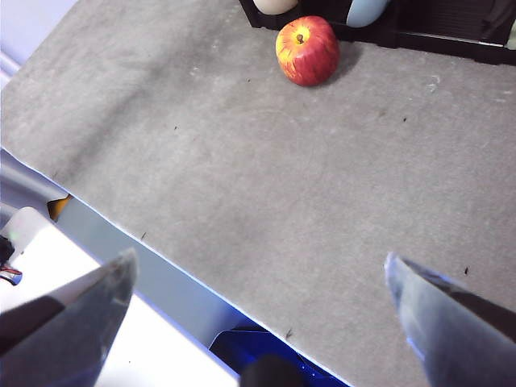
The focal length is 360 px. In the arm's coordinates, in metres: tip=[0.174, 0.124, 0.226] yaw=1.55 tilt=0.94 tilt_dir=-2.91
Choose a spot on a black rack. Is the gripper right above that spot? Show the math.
Black rack: pixel (468, 28)
Spot straight below the gripper: (344, 344)
Gap right in the picture ≈ 0.169 m
Gap up in the picture ≈ 0.307 m
Picture right, in the arm's axes = (cos(yaw), sin(yaw)) = (cos(1.55), sin(1.55)) = (0.021, 1.000)
Picture up, in the arm's axes = (-sin(yaw), cos(yaw)) = (-1.000, 0.021)
Move = gap right × picture right + gap up × picture up = 0.169 × (0.021, 1.000) + 0.307 × (-1.000, 0.021) = (-0.303, 0.175) m
Target = tip + move = (0.174, 0.124) + (-0.303, 0.175) = (-0.129, 0.299) m
Distance to move = √((-0.303)² + 0.175²) = 0.350 m
Lined up (within 0.02 m)? 0.350 ≥ 0.02, so no
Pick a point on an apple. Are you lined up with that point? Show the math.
Apple: pixel (307, 44)
Spot straight below the gripper: (344, 344)
Gap right in the picture ≈ 0.001 m
Gap up in the picture ≈ 0.293 m
Picture right, in the arm's axes = (cos(yaw), sin(yaw)) = (cos(1.55), sin(1.55)) = (0.021, 1.000)
Picture up, in the arm's axes = (-sin(yaw), cos(yaw)) = (-1.000, 0.021)
Move = gap right × picture right + gap up × picture up = 0.001 × (0.021, 1.000) + 0.293 × (-1.000, 0.021) = (-0.293, 0.007) m
Target = tip + move = (0.174, 0.124) + (-0.293, 0.007) = (-0.119, 0.131) m
Distance to move = √((-0.293)² + 0.007²) = 0.293 m
Lined up (within 0.02 m)? 0.293 ≥ 0.02, so no
